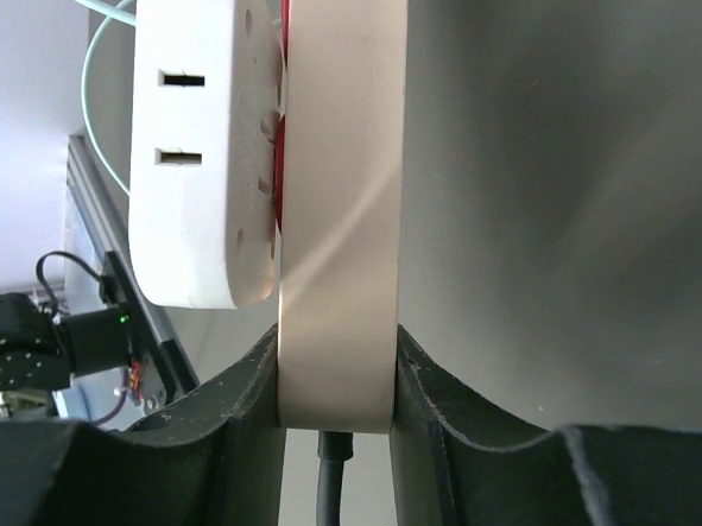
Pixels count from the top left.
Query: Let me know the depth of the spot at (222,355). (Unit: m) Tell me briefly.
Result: The distance from the camera to the spot at (222,355) is 0.341 m.
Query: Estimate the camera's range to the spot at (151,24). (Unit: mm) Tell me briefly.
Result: The camera sees the spot at (151,24) at a depth of 86 mm.
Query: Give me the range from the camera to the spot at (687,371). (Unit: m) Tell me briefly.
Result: The spot at (687,371) has a depth from the camera of 0.120 m.
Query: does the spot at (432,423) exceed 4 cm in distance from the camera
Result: yes
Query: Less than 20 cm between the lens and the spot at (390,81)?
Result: yes
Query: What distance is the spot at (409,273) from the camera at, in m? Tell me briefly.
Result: In this image, the depth of the spot at (409,273) is roughly 0.190 m.
